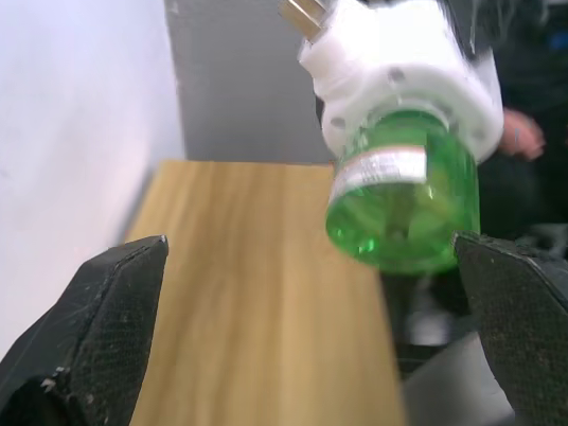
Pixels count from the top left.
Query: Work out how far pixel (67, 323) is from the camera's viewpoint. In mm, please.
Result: 62 millimeters
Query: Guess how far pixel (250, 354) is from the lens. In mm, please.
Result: 386 millimeters
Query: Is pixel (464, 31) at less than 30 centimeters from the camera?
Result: Yes
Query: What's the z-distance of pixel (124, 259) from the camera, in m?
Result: 0.08 meters
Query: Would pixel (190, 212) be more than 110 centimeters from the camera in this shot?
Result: No
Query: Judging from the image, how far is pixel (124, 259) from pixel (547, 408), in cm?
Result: 8 centimeters
